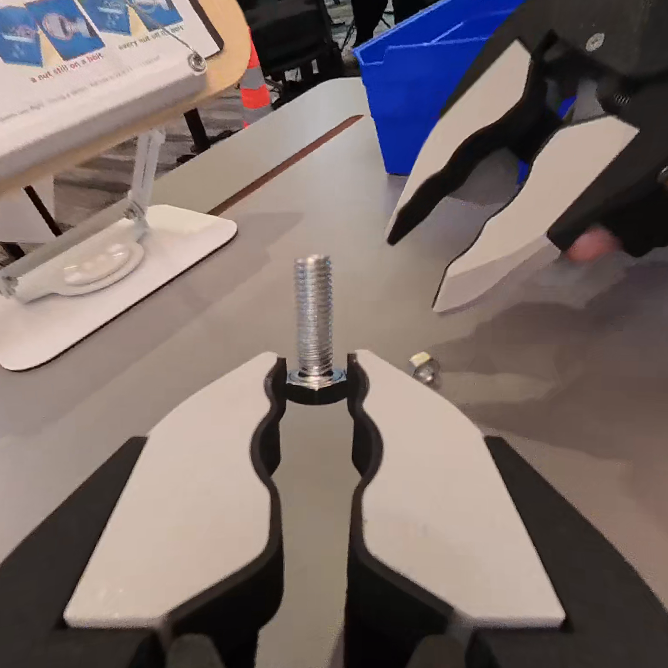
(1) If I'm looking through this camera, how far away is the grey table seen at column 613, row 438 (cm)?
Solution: 20.2 centimetres
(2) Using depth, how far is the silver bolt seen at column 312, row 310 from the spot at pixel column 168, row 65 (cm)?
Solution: 28.8 centimetres
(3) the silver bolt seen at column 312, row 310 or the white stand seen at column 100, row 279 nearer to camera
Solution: the silver bolt
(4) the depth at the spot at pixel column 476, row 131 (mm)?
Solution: 214 millimetres
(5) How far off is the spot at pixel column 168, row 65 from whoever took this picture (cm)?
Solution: 33.1 centimetres
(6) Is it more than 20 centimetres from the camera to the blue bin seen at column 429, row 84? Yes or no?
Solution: yes
